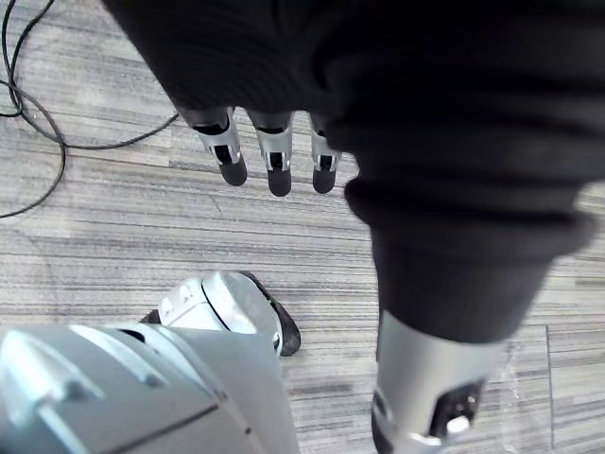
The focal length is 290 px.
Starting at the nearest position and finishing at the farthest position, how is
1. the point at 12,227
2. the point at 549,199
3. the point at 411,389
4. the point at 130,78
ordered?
the point at 549,199 → the point at 411,389 → the point at 12,227 → the point at 130,78

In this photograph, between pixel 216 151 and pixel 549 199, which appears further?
pixel 216 151

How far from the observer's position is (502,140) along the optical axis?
0.032 meters

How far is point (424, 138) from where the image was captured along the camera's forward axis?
0.131 feet

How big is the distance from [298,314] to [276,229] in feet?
0.577

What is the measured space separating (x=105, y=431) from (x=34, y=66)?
72.2 centimetres

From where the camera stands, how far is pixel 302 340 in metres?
0.561

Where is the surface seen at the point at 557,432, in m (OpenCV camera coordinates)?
(0.613, 0.485, 0.700)

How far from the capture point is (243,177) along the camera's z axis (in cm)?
20.5

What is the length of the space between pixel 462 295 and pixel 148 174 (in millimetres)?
603

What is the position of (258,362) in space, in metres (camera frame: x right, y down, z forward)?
(-0.028, 0.066, 0.150)

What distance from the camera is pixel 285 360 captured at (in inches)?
21.55

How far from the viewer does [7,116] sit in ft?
1.574

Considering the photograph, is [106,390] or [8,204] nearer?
[106,390]

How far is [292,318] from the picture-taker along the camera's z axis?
56.3cm

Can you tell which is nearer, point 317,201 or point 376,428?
point 376,428

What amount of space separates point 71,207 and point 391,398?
614mm

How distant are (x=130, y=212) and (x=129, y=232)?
0.037m

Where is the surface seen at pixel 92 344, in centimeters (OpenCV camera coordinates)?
(-6.2, 3.0, 8.1)

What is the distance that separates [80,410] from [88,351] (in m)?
0.021

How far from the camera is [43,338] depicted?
0.076 m

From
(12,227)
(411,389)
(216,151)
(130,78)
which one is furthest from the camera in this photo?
(130,78)

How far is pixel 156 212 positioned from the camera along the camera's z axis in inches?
20.73
